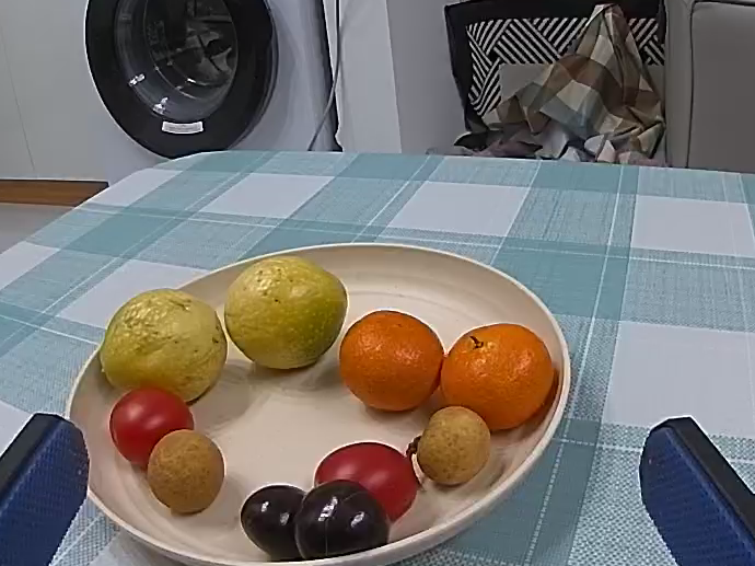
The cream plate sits 25.7 cm from the camera.
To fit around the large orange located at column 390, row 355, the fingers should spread 3.8 cm.
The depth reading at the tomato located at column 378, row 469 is 19.6 cm.
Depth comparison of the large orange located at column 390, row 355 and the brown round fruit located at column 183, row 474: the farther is the large orange.
